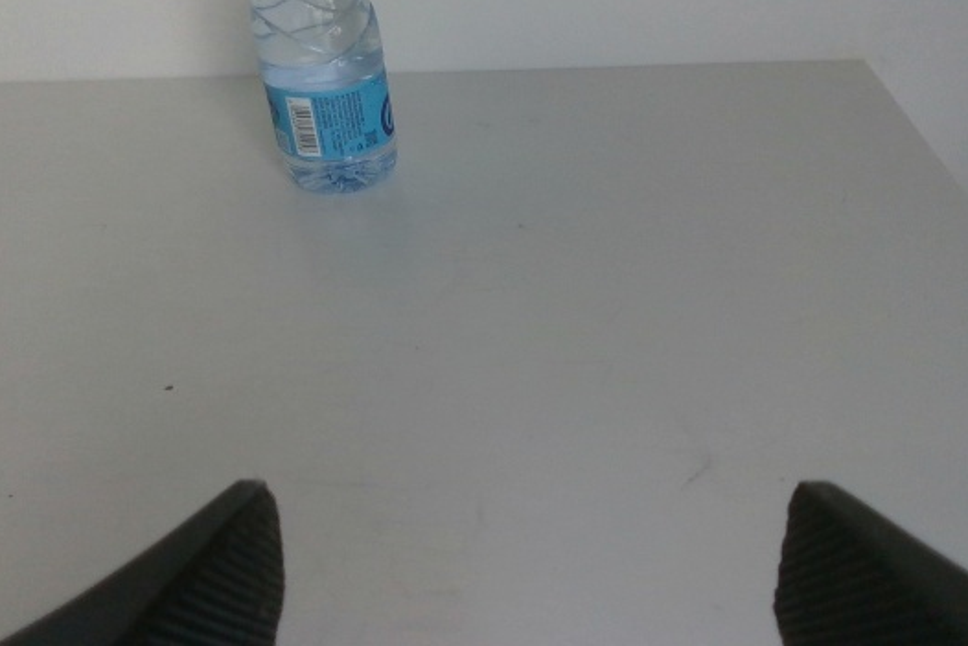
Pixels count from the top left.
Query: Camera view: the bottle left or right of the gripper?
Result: left
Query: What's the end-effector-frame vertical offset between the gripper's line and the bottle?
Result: 6 centimeters up
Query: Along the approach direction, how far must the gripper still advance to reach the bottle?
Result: ~34 centimeters
